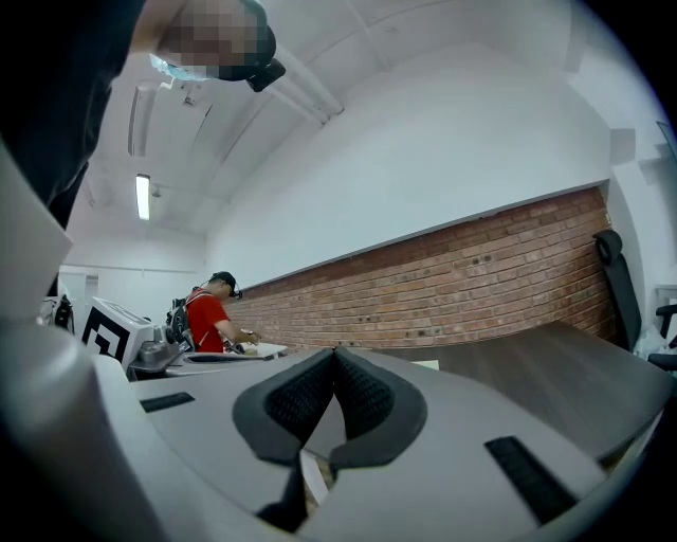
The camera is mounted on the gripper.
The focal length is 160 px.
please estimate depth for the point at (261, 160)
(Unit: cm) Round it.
194 centimetres.

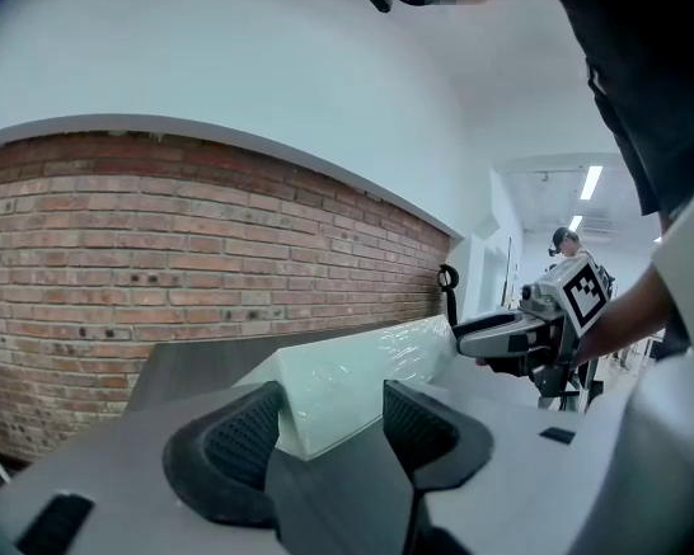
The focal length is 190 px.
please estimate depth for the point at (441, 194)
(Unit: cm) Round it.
116 centimetres.

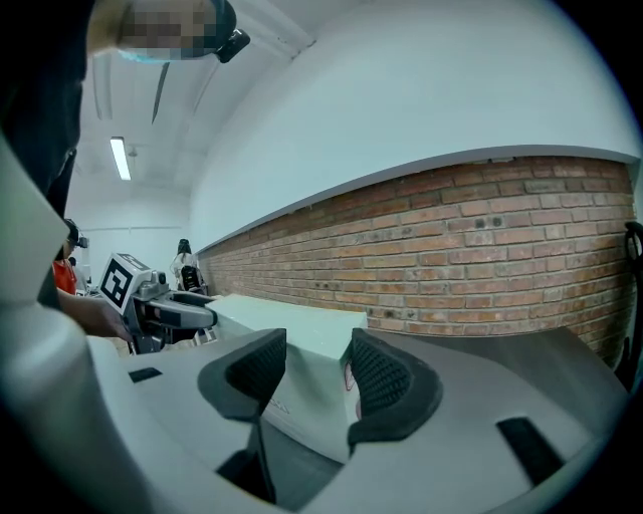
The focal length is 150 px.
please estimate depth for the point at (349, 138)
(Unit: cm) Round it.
55 centimetres.

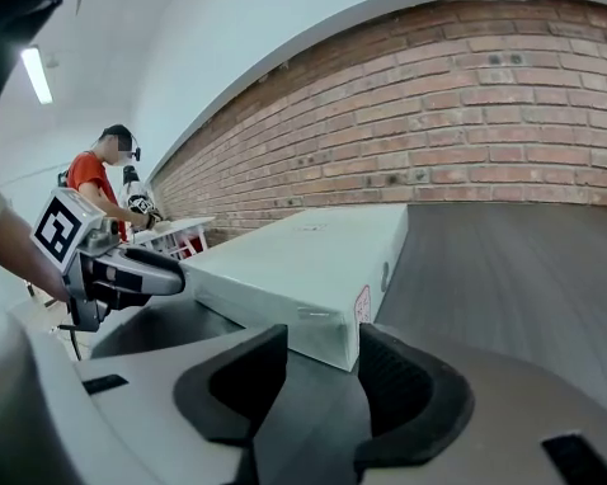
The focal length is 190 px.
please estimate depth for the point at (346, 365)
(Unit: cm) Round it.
12 centimetres.

